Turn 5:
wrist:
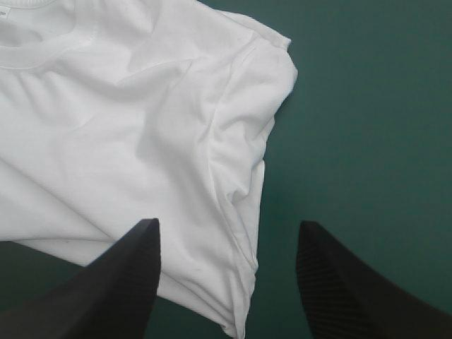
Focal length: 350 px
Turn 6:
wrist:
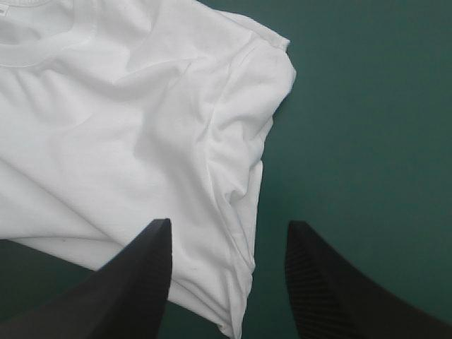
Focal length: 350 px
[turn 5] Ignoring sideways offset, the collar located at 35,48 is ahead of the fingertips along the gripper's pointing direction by 24.4 centimetres.
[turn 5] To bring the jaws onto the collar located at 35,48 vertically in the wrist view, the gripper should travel 4.8 centimetres up.
